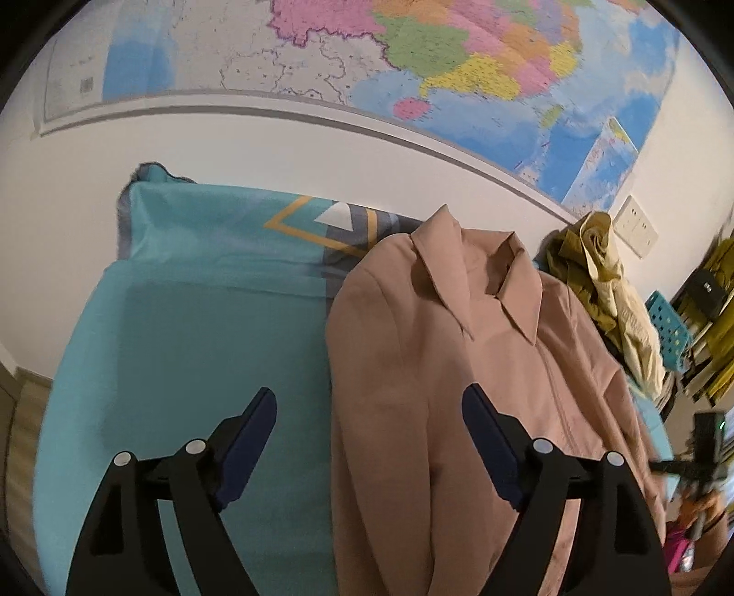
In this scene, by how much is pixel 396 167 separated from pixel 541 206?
0.237 m

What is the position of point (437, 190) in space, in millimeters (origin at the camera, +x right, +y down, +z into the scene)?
(87, -150, 317)

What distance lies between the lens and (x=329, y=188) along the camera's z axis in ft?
0.972

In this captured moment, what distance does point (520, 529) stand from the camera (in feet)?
0.135

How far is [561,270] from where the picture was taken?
1.280ft

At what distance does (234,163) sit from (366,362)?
25.3cm

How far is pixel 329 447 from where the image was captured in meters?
0.173

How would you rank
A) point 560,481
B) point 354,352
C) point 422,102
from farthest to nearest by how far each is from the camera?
point 422,102 → point 354,352 → point 560,481

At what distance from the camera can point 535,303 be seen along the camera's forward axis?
0.328 m

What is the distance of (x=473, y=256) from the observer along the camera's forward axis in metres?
0.356

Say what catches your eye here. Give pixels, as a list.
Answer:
- wall map [413,60]

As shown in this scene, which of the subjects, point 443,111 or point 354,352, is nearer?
point 354,352

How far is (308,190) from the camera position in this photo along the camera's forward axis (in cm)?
29.4

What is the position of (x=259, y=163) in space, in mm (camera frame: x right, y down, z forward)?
(-116, -161, 259)

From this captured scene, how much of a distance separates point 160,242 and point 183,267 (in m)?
0.070

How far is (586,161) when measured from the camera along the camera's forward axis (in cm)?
28.3

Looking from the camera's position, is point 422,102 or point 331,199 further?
point 331,199

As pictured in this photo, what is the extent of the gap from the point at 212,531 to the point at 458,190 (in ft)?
1.232
